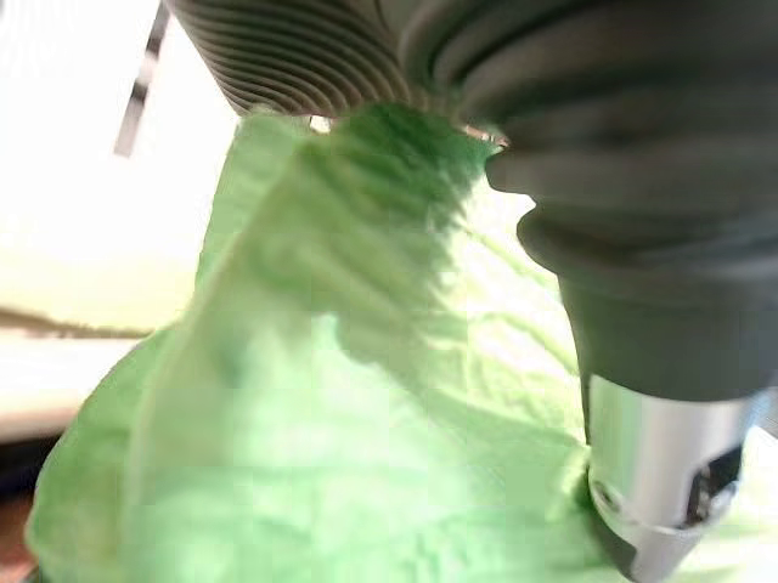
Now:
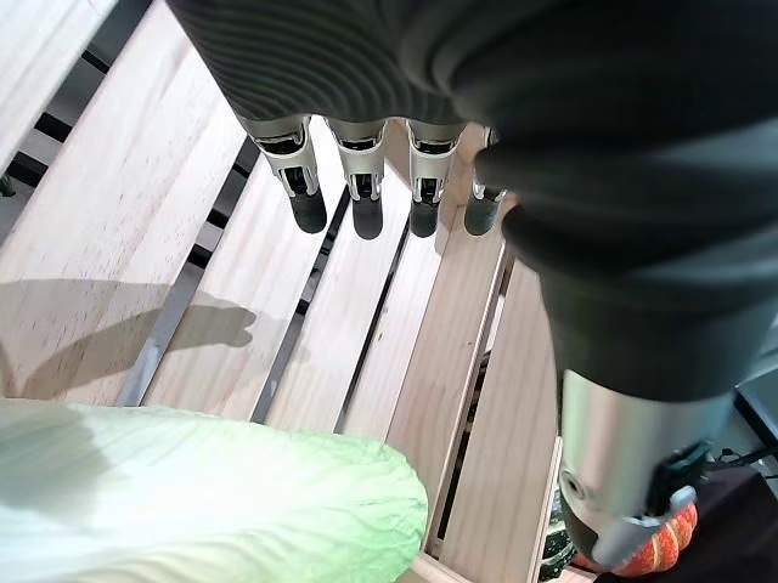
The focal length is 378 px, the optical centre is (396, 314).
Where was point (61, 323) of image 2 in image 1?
out of view
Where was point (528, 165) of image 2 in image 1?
on the gripper
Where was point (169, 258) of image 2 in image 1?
out of view
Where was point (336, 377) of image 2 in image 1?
[214, 150]
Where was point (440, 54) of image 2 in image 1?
on the gripper
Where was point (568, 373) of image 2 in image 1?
on the gripper
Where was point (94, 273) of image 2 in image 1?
out of view
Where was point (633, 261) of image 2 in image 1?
on the gripper
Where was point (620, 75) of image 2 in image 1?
on the gripper
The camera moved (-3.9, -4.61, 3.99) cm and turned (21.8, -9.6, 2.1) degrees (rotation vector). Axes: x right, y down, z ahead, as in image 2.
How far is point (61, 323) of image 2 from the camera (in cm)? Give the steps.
Match in image 1: out of view, so can't triangulate
Estimated depth ≈ 15.5 cm
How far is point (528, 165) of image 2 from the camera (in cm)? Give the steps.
Match in image 1: it moves with the camera, so can't triangulate
Estimated depth ≈ 5.4 cm
